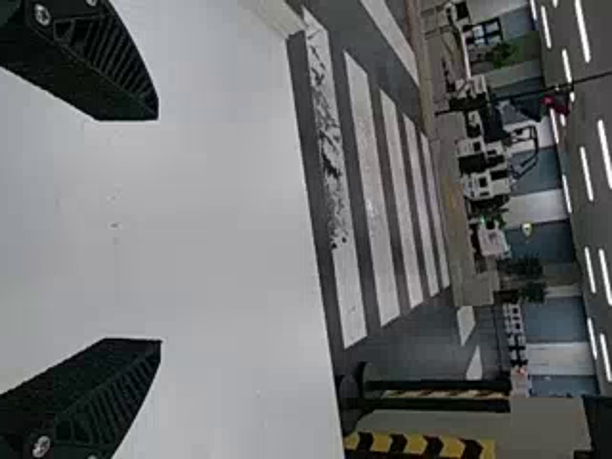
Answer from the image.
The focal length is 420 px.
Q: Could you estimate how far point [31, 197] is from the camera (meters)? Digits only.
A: 0.31
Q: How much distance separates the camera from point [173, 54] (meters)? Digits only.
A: 0.47
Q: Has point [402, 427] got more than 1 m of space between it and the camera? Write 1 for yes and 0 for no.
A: 1
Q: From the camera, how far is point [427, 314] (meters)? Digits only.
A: 4.61
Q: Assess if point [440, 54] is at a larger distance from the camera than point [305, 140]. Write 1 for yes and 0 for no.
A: 1
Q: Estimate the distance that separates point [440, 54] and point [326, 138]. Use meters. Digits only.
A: 6.97
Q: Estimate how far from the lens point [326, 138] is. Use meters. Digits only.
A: 2.79
